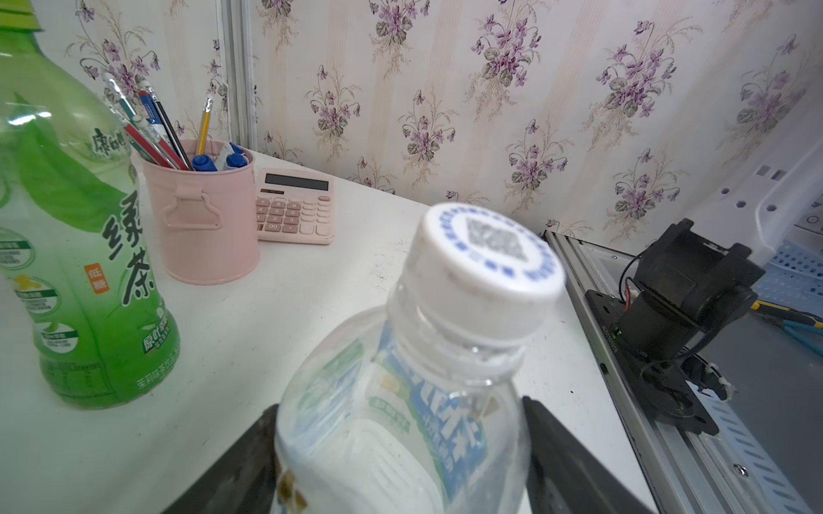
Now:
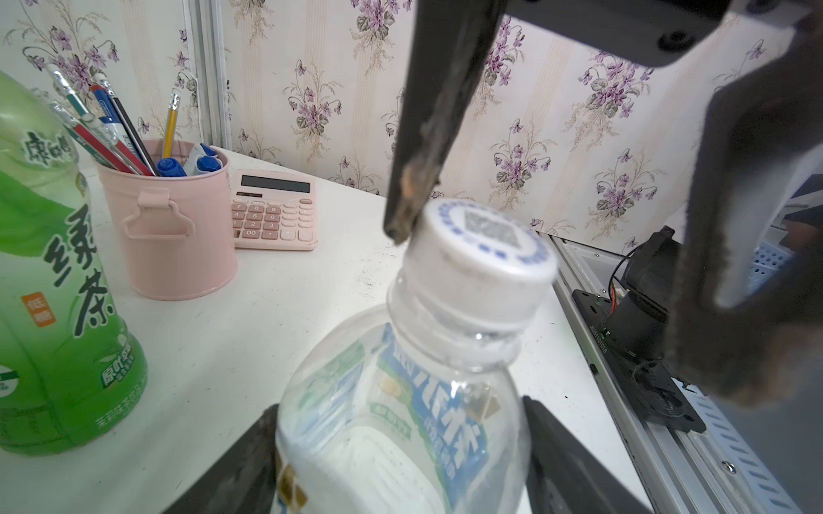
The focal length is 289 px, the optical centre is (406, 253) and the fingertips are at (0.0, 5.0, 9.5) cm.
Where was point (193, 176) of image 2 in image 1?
[223, 171]
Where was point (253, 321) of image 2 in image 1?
[273, 306]
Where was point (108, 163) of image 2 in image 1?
[151, 159]
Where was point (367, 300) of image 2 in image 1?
[379, 292]
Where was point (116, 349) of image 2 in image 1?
[155, 320]
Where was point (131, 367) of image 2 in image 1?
[167, 337]
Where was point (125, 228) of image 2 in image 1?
[163, 217]
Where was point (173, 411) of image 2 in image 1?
[201, 380]
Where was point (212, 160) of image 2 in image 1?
[240, 157]
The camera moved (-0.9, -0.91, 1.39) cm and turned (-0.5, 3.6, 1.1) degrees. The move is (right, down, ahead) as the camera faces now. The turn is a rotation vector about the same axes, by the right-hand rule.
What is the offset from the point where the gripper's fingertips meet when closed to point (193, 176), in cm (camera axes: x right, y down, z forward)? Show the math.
Same point in image 1: (223, 171)
Lens distortion: small
Without the rotation = (223, 171) rotated by (0.5, -3.6, -1.1) degrees = (194, 168)
Disparity in y = 168 - 176 = -8 px, too small to triangulate
Depth ≈ 23.1 cm
Right of the camera ≈ -17.1 cm
Down from the camera ≈ -5.8 cm
From the fingertips = (right, down, depth) - fingertips = (-17.1, -5.8, 23.1) - (0.0, 5.0, 9.5) = (-17.1, -10.8, 13.6) cm
Between the fingers? no
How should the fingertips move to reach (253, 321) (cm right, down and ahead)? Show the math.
Same point in image 1: (273, 306)
Lens distortion: small, but non-square pixels can throw off triangulation
Depth ≈ 27.3 cm
Right of the camera ≈ -14.5 cm
Down from the camera ≈ 6.0 cm
From the fingertips = (right, down, depth) - fingertips = (-14.5, 6.0, 27.3) - (0.0, 5.0, 9.5) = (-14.5, 1.0, 17.8) cm
Between the fingers? no
